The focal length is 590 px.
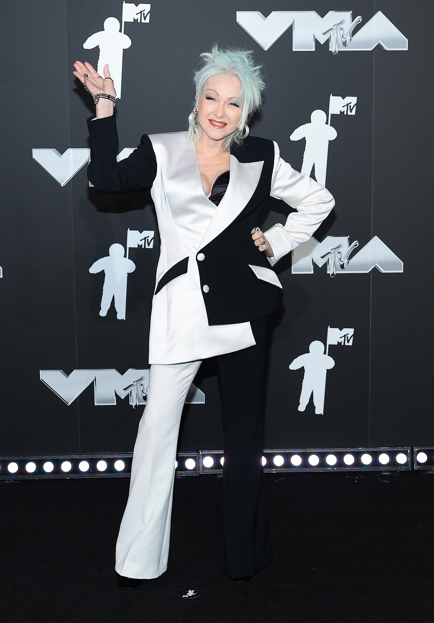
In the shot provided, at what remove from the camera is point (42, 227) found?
2.71m

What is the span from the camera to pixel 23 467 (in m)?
2.75

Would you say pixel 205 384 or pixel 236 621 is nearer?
pixel 236 621

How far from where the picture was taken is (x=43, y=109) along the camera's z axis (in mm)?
2638

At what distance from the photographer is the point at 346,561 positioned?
2.05 meters

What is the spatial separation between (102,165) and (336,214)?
1445 mm

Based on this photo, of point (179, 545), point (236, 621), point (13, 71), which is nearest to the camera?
point (236, 621)

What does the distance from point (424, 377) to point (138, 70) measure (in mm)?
1955

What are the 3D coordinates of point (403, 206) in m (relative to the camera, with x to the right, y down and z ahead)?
(0.88, -0.49, 2.79)

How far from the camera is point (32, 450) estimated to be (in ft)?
9.25

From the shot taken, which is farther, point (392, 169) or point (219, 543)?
point (392, 169)

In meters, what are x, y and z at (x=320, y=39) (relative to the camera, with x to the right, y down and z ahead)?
(0.46, -1.21, 2.66)

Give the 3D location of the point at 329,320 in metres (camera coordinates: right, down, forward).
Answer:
(0.54, 0.04, 2.83)

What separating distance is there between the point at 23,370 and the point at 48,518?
2.35 feet

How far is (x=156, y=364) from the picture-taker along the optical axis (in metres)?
1.85

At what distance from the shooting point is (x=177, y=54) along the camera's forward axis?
2640 millimetres

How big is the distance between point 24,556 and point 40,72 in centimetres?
199

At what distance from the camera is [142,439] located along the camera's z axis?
6.05ft

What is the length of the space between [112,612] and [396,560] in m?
0.97

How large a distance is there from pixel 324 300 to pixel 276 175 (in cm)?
94

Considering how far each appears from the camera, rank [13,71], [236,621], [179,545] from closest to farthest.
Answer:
[236,621]
[179,545]
[13,71]

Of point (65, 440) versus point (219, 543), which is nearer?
point (219, 543)

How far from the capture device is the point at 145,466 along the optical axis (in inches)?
71.9
